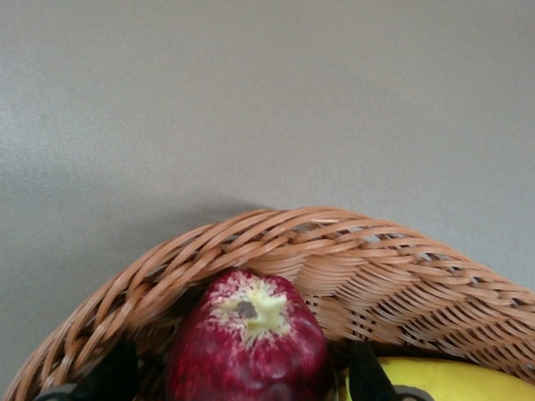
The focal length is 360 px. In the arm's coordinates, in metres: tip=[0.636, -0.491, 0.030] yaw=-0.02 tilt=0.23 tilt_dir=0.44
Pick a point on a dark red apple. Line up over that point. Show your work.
Dark red apple: pixel (244, 359)
Where the gripper would land: (243, 363)
Error right in the image ≈ -0.006 m
Error up in the image ≈ 0.021 m
Image right, in the arm's axes = (cos(yaw), sin(yaw)) = (cos(-0.02), sin(-0.02)) = (1.000, -0.020)
Image up, in the arm's axes = (-sin(yaw), cos(yaw)) = (0.020, 1.000)
Move = error right × image right + error up × image up = -0.006 × (1.000, -0.020) + 0.021 × (0.020, 1.000) = (-0.006, 0.021) m
Target = tip + move = (0.636, -0.491) + (-0.006, 0.021) = (0.630, -0.470) m
Length of the move = √((-0.006)² + 0.021²) = 0.022 m
Lined up already (within 0.02 m)? 0.022 ≥ 0.02, so no
